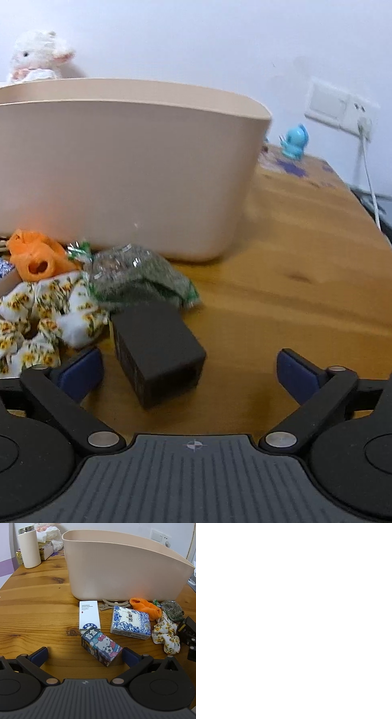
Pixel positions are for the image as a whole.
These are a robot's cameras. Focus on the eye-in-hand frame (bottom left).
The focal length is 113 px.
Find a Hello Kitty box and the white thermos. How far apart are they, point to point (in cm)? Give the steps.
Hello Kitty box: at (101, 646), depth ≈ 13.5 cm
White thermos: at (29, 548), depth ≈ 27.8 cm
Gap in the image plane ≈ 33.4 cm
Depth gap = 27.8 - 13.5 = 14.3 cm
Total distance = √(gap in the image plane² + depth gap²) = √(33.4² + 14.3²) = 36.3 cm
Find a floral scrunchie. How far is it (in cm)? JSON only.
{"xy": [166, 635], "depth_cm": 14.3}
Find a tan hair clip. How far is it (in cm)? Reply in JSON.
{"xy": [109, 605], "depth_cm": 20.6}
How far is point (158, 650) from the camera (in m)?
0.153
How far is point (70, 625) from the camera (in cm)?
18.4
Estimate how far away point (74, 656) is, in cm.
15.0
